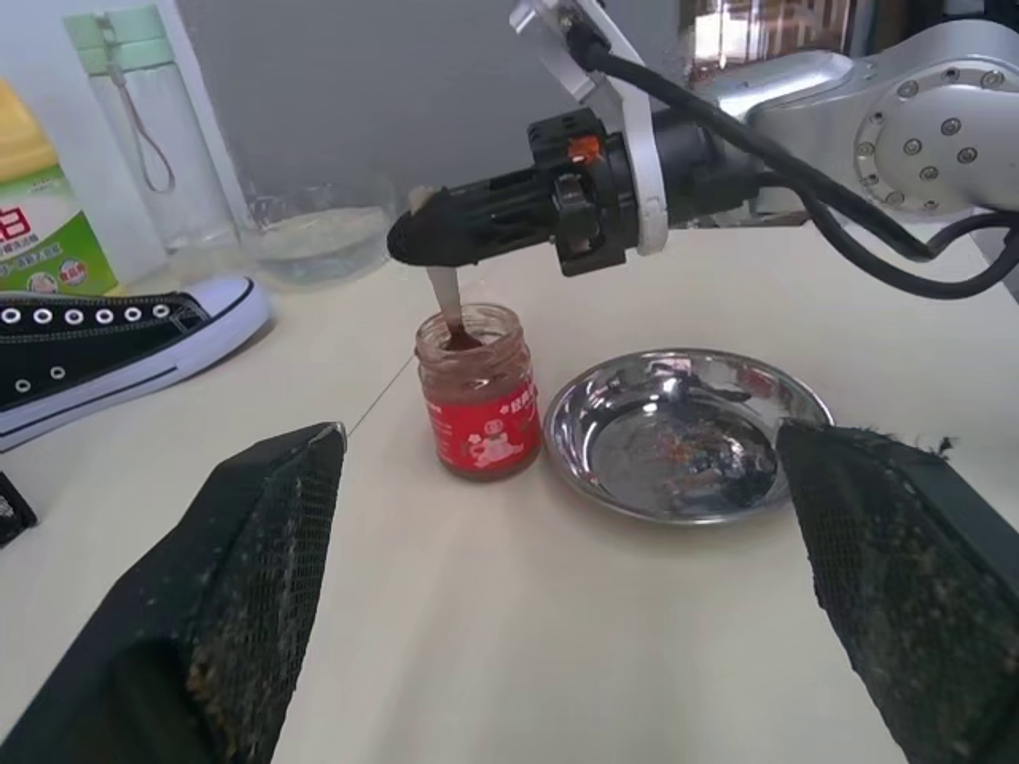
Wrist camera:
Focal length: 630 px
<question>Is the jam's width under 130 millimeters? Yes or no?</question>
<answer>yes</answer>
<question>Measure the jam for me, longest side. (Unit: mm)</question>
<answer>86 millimeters</answer>
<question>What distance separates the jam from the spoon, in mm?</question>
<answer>48 millimeters</answer>
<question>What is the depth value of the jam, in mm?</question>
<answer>299 millimeters</answer>
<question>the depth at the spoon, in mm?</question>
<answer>303 millimeters</answer>
